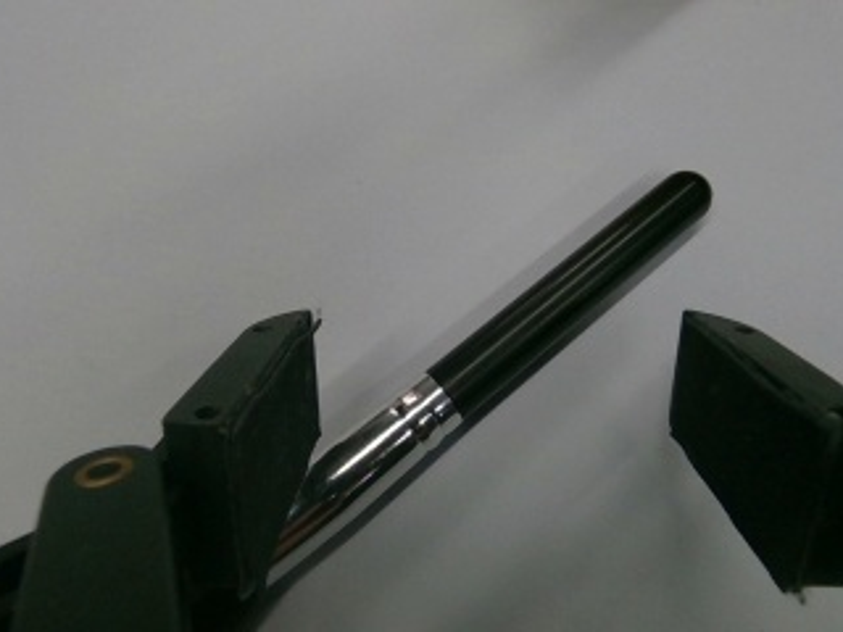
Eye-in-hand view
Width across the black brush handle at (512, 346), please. 0.5 inches
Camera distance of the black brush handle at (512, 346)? 4.3 inches
